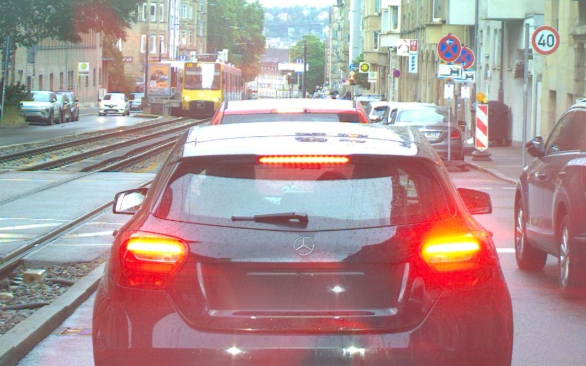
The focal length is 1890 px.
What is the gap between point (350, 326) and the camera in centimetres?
758

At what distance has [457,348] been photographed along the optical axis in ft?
25.0

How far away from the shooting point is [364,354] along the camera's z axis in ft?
24.9

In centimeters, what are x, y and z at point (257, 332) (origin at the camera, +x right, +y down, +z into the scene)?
(-14, 59, 750)

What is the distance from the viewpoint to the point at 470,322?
7.62m

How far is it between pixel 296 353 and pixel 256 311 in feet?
0.76

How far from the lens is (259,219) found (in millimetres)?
7618

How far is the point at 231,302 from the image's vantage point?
761 centimetres

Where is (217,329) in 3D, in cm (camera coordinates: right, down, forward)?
(-30, 58, 757)

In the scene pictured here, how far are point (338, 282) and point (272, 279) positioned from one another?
26 cm

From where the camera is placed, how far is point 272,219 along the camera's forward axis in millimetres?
7616

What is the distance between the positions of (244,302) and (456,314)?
847 mm

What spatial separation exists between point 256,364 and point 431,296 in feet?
2.47

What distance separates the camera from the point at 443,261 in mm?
7607

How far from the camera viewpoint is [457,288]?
25.1 feet

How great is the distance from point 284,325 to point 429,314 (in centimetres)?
58

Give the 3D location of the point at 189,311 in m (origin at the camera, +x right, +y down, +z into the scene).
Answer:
(-0.41, 0.50, 7.53)

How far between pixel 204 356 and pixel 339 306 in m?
0.57
